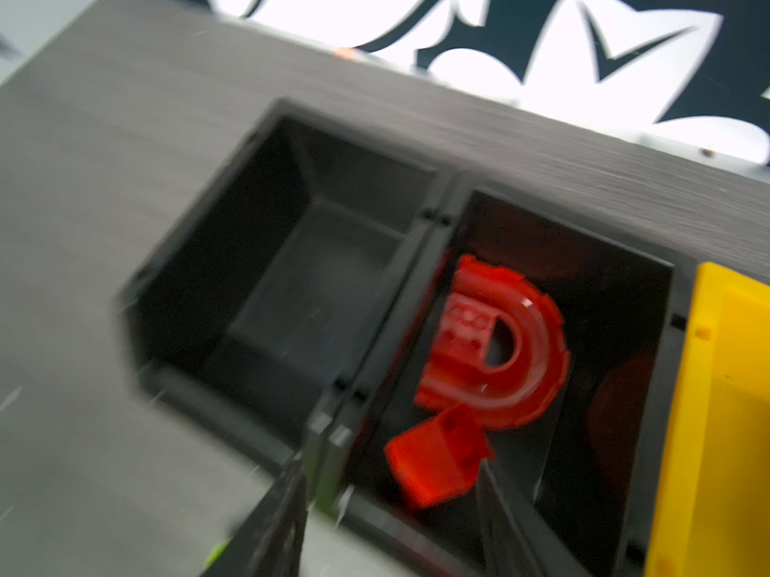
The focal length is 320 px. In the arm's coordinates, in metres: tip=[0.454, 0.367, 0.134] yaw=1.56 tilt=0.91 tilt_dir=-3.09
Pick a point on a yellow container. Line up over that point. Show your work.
Yellow container: pixel (765, 506)
Spot straight below the gripper: (402, 466)
Gap right in the picture ≈ 0.199 m
Gap up in the picture ≈ -0.019 m
Picture right, in the arm's axes = (cos(yaw), sin(yaw)) = (cos(1.56), sin(1.56)) = (0.011, 1.000)
Picture up, in the arm's axes = (-sin(yaw), cos(yaw)) = (-1.000, 0.011)
Move = gap right · picture right + gap up · picture up = 0.199 · (0.011, 1.000) + (-0.019) · (-1.000, 0.011) = (0.021, 0.199) m
Goal = tip + move = (0.454, 0.367) + (0.021, 0.199) = (0.475, 0.566) m
Distance to move = √(0.021² + 0.199²) = 0.200 m
Lined up to begin with (within 0.02 m)? 0.200 ≥ 0.02, so no
